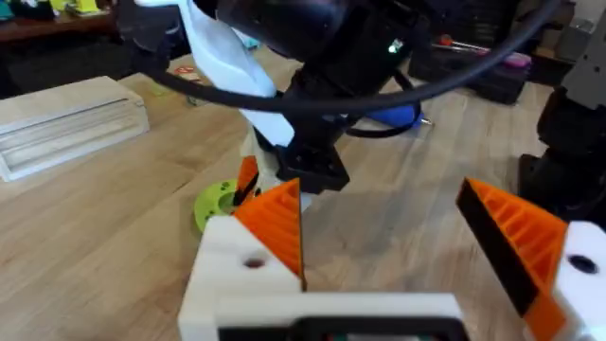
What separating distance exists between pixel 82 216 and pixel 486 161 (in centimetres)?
54.8

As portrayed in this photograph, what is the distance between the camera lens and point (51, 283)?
0.31 metres

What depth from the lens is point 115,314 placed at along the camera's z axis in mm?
291

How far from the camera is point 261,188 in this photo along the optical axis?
0.888ft

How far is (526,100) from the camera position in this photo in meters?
0.73

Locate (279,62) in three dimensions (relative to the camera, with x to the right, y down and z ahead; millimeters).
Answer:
(-48, -258, 795)

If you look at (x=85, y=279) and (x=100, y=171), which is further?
(x=100, y=171)

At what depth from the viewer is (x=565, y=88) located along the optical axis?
359 millimetres

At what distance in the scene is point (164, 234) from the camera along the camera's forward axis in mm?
364

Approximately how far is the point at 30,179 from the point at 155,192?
0.15m

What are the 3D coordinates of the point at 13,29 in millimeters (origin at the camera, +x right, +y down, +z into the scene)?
(-949, -477, 1141)

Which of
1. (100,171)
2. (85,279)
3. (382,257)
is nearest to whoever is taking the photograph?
(85,279)

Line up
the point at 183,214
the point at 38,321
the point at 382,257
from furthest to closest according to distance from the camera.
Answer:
the point at 183,214, the point at 382,257, the point at 38,321

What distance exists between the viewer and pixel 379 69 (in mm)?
225

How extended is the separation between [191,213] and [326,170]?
198 millimetres

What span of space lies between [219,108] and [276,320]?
548 millimetres

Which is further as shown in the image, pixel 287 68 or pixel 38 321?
pixel 287 68

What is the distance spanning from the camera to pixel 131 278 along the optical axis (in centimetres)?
32.0

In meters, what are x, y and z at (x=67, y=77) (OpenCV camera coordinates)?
(-1.688, -0.702, 2.499)

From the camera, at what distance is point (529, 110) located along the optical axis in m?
0.69

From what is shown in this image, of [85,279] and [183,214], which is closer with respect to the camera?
[85,279]

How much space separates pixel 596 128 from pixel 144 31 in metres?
0.42

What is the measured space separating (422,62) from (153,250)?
66.0 cm
